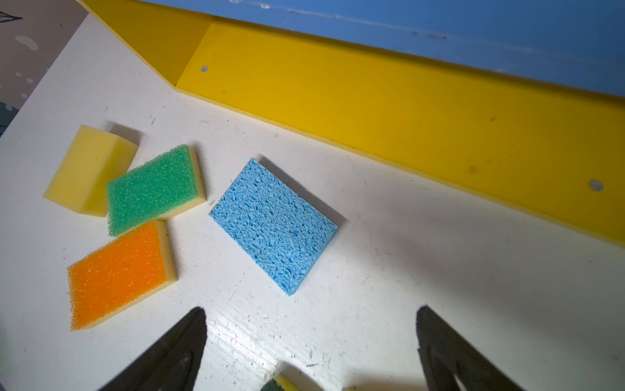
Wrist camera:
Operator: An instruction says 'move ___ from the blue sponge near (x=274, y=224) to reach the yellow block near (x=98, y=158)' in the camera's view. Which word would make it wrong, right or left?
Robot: right
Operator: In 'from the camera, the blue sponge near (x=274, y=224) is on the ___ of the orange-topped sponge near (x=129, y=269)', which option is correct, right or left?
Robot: right
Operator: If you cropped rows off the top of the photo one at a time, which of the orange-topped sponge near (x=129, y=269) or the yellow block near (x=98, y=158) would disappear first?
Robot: the yellow block
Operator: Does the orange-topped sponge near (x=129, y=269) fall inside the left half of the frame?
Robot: yes
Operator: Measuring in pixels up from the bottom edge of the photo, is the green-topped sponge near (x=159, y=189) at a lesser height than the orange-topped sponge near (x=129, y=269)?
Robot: no
